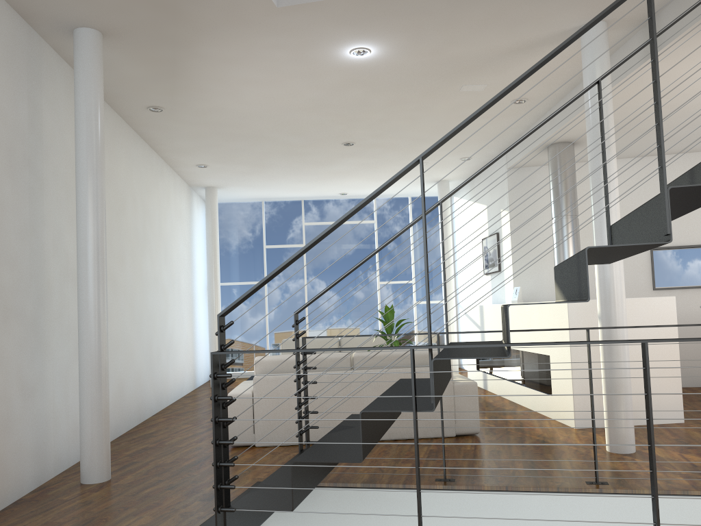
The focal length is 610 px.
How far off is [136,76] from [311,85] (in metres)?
1.15

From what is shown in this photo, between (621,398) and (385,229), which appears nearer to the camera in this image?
(621,398)

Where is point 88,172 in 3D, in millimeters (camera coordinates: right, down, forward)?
(-1384, -560, 3207)

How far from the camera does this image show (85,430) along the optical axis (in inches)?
123

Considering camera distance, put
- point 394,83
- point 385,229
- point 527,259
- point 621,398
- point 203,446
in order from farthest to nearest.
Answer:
point 385,229 → point 527,259 → point 394,83 → point 203,446 → point 621,398

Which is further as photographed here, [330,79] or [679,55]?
[330,79]

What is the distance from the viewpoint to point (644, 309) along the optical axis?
407cm

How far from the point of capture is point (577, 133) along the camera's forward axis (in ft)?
16.2

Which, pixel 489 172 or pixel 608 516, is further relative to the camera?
pixel 489 172

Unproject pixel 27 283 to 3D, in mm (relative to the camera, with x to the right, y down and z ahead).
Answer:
(-1634, 25, 3071)

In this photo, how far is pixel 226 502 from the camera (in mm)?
2117

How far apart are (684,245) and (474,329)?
83.8 inches

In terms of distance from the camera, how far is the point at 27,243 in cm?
309

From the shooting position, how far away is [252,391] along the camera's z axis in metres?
3.90

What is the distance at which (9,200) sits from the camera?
292 centimetres

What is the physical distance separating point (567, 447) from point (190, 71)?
3.25 meters

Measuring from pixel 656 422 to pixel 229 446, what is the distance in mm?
2811

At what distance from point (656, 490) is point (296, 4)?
2.69 metres

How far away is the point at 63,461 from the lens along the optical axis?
3.41m

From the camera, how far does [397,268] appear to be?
334 inches

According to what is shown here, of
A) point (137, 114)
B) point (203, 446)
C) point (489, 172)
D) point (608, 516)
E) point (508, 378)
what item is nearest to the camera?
point (608, 516)

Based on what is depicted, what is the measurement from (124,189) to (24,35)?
1.68m

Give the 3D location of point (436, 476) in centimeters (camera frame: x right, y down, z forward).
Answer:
(42, 97, 300)
